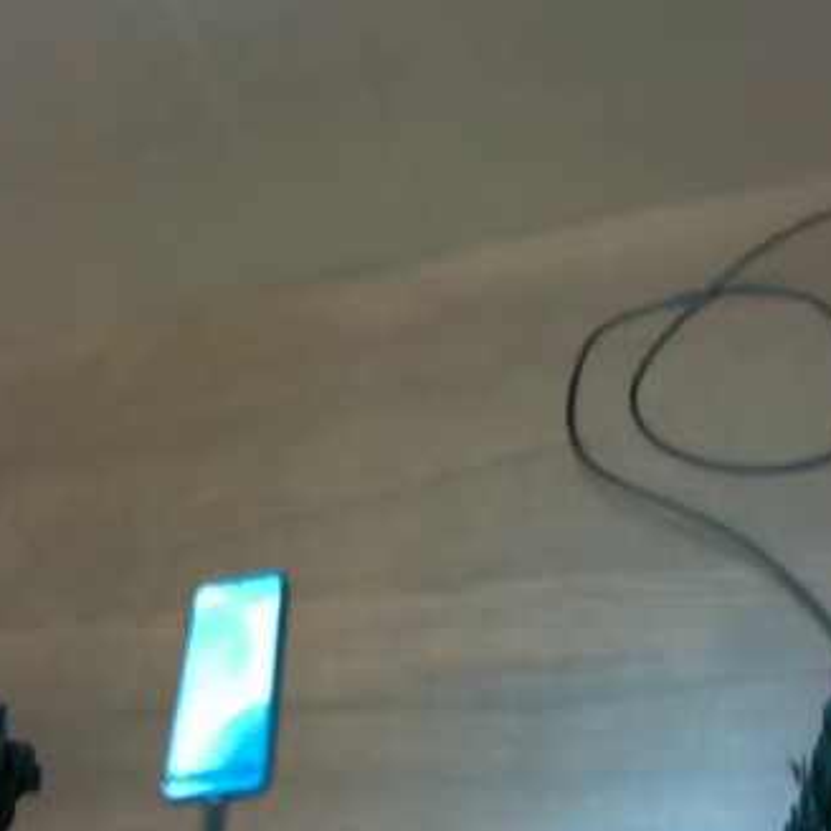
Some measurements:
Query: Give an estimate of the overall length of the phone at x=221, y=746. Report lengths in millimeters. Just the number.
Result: 159
